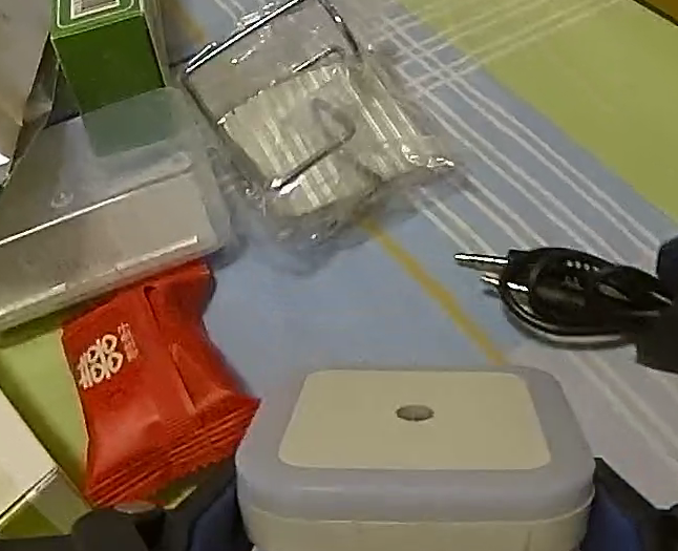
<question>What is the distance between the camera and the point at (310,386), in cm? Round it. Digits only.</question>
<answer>15</answer>
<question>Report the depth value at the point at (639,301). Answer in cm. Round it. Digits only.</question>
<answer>19</answer>
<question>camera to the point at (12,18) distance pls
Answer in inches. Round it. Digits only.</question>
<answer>9</answer>
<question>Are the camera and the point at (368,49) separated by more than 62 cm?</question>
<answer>No.</answer>
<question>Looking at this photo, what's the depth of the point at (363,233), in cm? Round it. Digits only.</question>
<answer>23</answer>
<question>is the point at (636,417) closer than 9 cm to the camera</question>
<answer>No.</answer>
